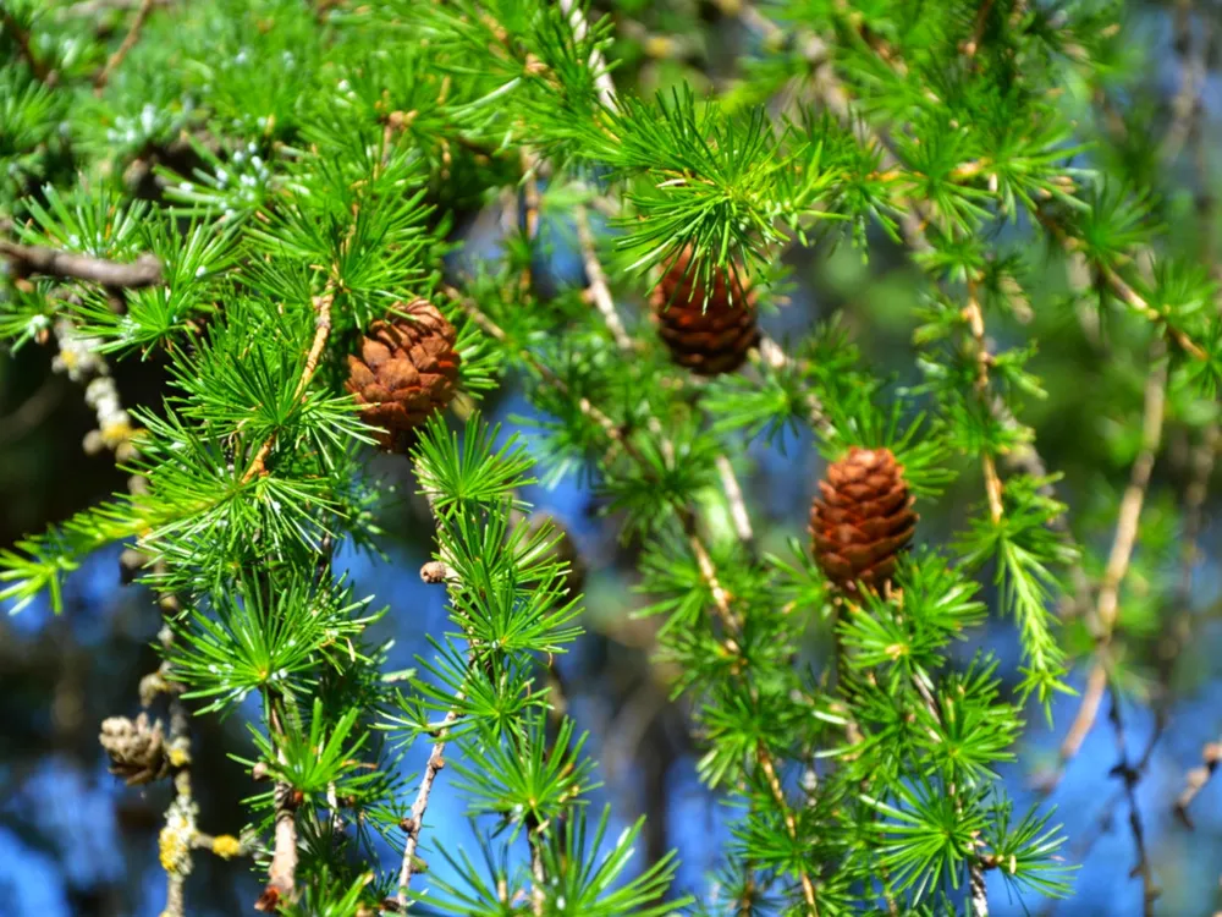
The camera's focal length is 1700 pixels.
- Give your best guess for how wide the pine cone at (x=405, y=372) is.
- For the pine cone at (x=405, y=372), the width is 22 mm.
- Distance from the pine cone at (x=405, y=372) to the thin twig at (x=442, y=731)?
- The distance from the thin twig at (x=442, y=731) to the pine cone at (x=405, y=372) is 74 mm.
